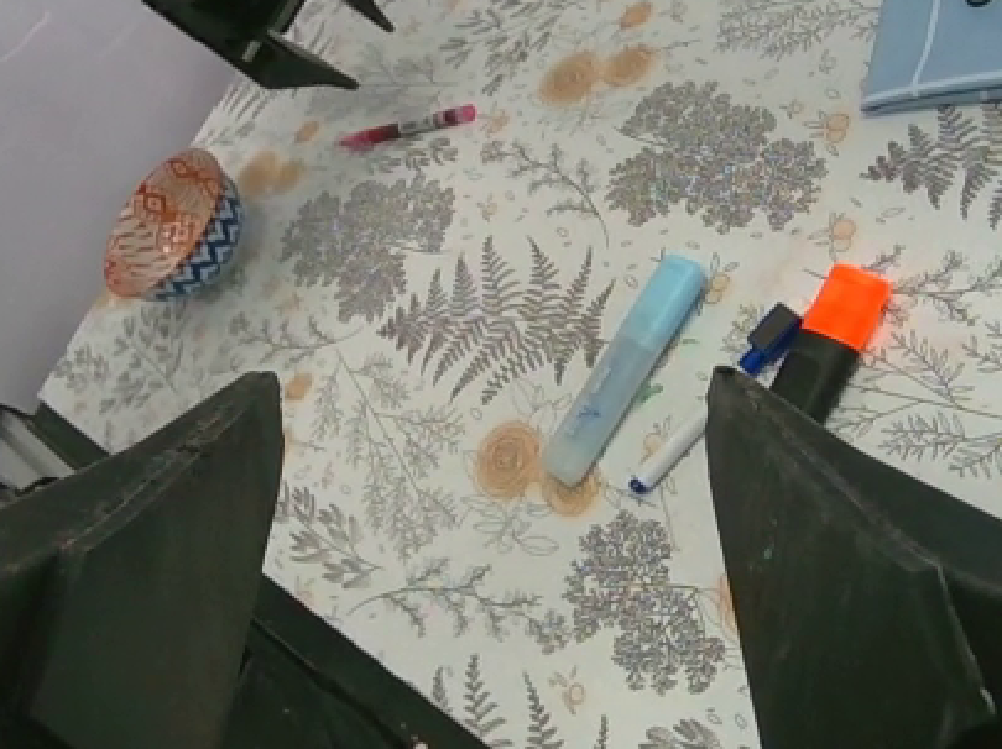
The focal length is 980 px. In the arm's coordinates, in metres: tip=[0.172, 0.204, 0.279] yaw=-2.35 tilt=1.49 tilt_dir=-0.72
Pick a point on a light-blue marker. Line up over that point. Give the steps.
Light-blue marker: at (669, 295)
Going straight down, the gripper lands at: (937, 692)
Error right in the image ≈ -0.074 m
Error up in the image ≈ 0.177 m
Image right, in the arm's axes = (cos(yaw), sin(yaw)) = (cos(-2.35), sin(-2.35)) = (-0.703, -0.711)
Image up, in the arm's axes = (-sin(yaw), cos(yaw)) = (0.711, -0.703)
Move = error right * image right + error up * image up = -0.074 * (-0.703, -0.711) + 0.177 * (0.711, -0.703) = (0.178, -0.072) m
Goal = tip + move = (0.172, 0.204) + (0.178, -0.072) = (0.350, 0.132) m
Distance to move = sqrt(0.178^2 + (-0.072)^2) = 0.192 m
Already lined up (within 0.02 m)? 0.192 >= 0.02, so no
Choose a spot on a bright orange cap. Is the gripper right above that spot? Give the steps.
Bright orange cap: at (844, 315)
Going straight down, the gripper lands at: (937, 692)
Error right in the image ≈ 0.001 m
Error up in the image ≈ 0.143 m
Image right, in the arm's axes = (cos(yaw), sin(yaw)) = (cos(-2.35), sin(-2.35)) = (-0.703, -0.711)
Image up, in the arm's axes = (-sin(yaw), cos(yaw)) = (0.711, -0.703)
Move = error right * image right + error up * image up = 0.001 * (-0.703, -0.711) + 0.143 * (0.711, -0.703) = (0.101, -0.101) m
Goal = tip + move = (0.172, 0.204) + (0.101, -0.101) = (0.273, 0.103) m
Distance to move = sqrt(0.101^2 + (-0.101)^2) = 0.143 m
Lined up (within 0.02 m)? 0.143 >= 0.02, so no
